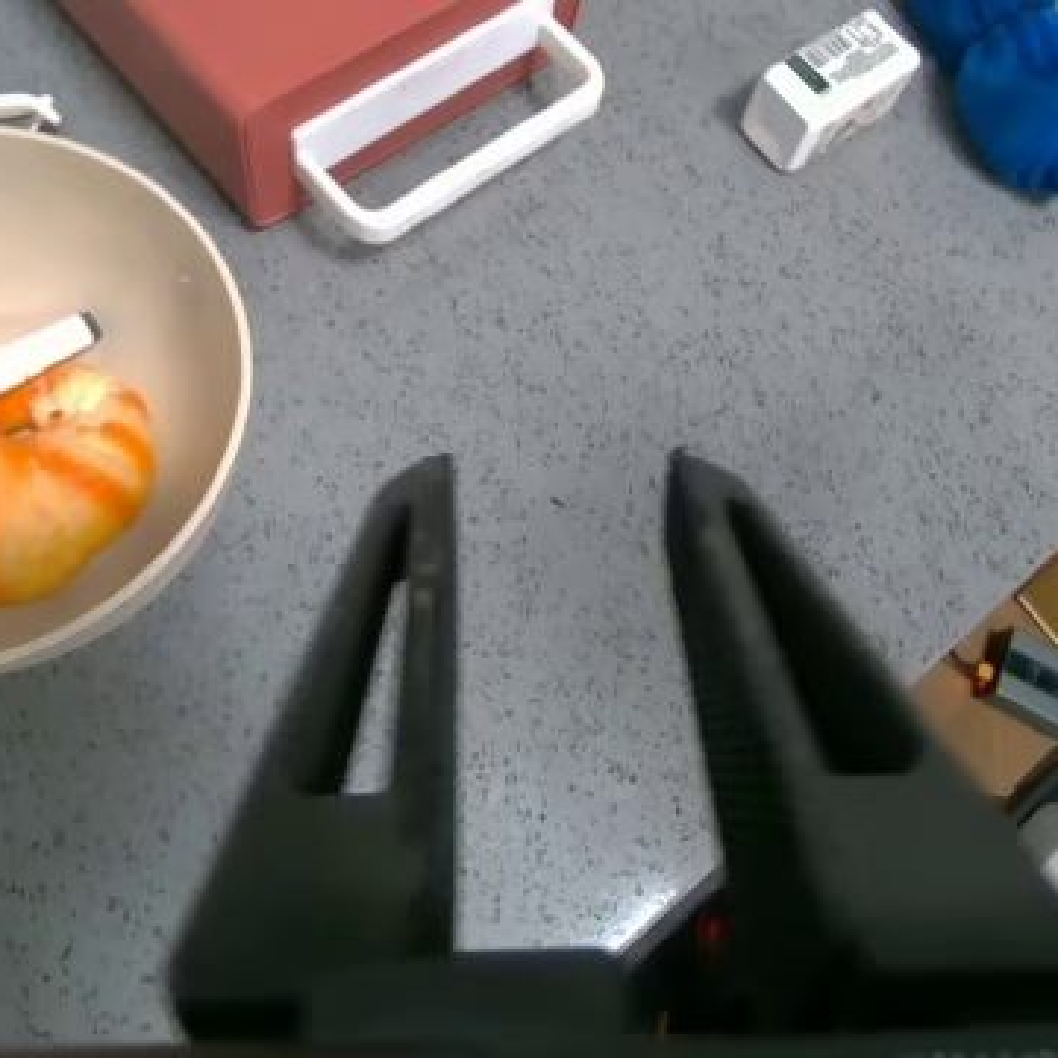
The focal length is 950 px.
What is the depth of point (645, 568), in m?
0.412
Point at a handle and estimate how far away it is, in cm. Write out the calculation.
Location: (489, 45)
Opposite edges: (413, 62), (484, 180)
Span in pixels = √((484 − 413)² + (180 − 62)²) = 138 px
True span ≈ 6.0 cm
Depth = focal length × true span ÷ span in pixels = 950 × 6.0 ÷ 138 = 41.3 cm
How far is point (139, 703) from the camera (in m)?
0.368
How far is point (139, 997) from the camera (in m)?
0.335
